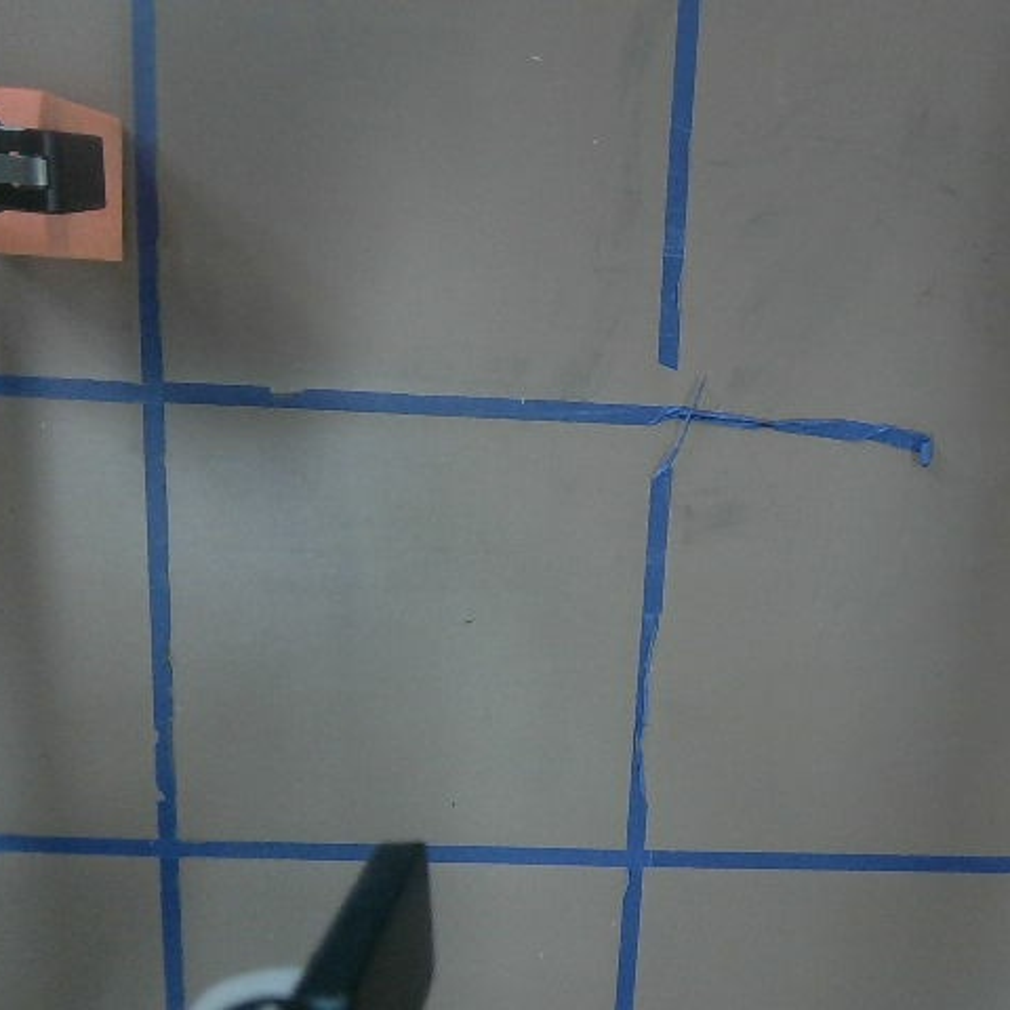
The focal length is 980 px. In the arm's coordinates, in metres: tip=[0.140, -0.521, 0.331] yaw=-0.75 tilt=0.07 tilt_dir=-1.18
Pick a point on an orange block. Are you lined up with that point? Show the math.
Orange block: at (93, 232)
Where the gripper would land: (635, 537)
Error right in the image ≈ -0.231 m
Error up in the image ≈ 0.147 m
Image right, in the arm's axes = (cos(yaw), sin(yaw)) = (cos(-0.75), sin(-0.75)) = (0.732, -0.682)
Image up, in the arm's axes = (-sin(yaw), cos(yaw)) = (0.682, 0.732)
Move = error right * image right + error up * image up = -0.231 * (0.732, -0.682) + 0.147 * (0.682, 0.732) = (-0.069, 0.265) m
New position = tip + move = (0.140, -0.521) + (-0.069, 0.265) = (0.071, -0.256) m
Length of the move = sqrt((-0.069)^2 + 0.265^2) = 0.274 m
Lined up (within 0.02 m)? 0.274 >= 0.02, so no
